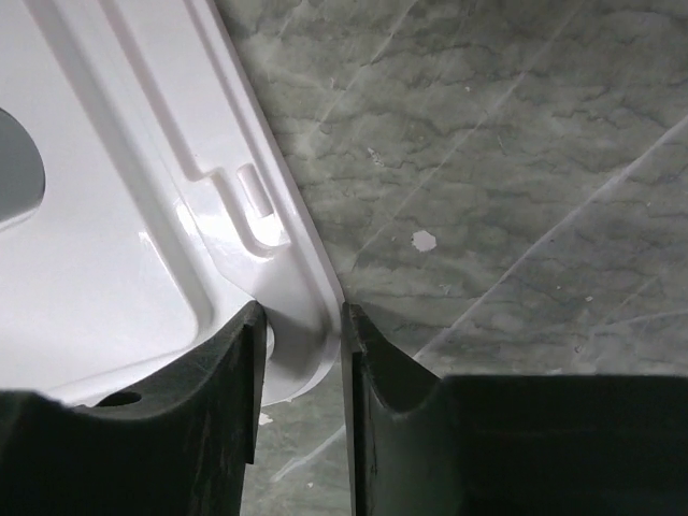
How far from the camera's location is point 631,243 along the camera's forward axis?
141mm

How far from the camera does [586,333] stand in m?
0.15

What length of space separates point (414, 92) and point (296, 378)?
0.10 m

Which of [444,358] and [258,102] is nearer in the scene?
[258,102]

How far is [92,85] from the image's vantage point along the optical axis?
5.32 inches

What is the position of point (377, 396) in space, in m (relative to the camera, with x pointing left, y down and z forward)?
(-0.005, 0.022, 0.076)

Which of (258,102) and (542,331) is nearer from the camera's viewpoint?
(258,102)

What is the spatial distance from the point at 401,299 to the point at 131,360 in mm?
98

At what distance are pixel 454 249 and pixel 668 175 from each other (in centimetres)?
6.1

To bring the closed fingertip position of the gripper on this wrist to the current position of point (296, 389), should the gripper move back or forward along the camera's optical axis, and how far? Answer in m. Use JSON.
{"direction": "forward", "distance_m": 0.019}

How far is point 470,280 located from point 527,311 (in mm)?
22

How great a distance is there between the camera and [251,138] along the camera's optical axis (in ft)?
0.45

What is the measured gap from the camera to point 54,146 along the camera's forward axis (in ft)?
0.47

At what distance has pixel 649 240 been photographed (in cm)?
14.0

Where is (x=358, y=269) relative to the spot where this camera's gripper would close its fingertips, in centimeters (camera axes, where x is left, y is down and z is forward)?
(-1.7, -1.4, 0.3)

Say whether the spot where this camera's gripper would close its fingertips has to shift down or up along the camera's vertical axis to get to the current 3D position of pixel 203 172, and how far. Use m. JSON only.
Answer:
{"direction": "up", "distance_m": 0.044}

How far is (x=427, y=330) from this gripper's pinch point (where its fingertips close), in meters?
0.04

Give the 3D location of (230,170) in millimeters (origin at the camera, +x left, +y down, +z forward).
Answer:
(35, -27, 140)

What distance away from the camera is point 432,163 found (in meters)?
0.14

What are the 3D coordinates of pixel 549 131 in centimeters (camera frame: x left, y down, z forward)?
(-5.7, -3.5, 13.1)

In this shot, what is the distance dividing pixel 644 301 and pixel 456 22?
102mm

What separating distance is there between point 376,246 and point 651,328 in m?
0.09

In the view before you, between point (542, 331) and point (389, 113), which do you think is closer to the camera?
point (389, 113)

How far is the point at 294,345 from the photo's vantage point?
6.25 inches

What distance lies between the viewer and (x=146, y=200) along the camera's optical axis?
145 millimetres
